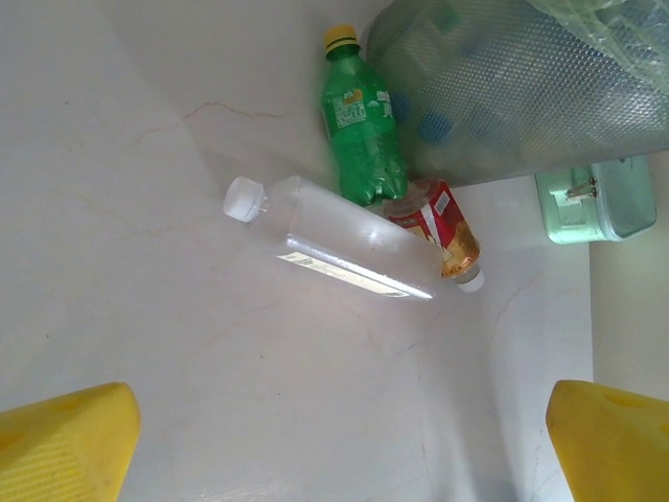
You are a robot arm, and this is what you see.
Prompt: Answer true or false: in the wrist camera view, the gripper is to the right of the white cap near <245, 196>.
Response: true

Prompt: Trimming the picture strip by strip from its top, does the yellow cap near <340, 36> survive longer than the white cap near <245, 196>?
Response: no

Prompt: Discarding the one that sits lower in the picture, which of the white cap near <245, 196> or the yellow cap near <340, 36> is kept?
Response: the yellow cap

Prompt: If the image is cropped to the columns between its left edge and the green bottle near <356, 99>'s center, is the white cap near <245, 196>'s center inside the crop?
Response: yes

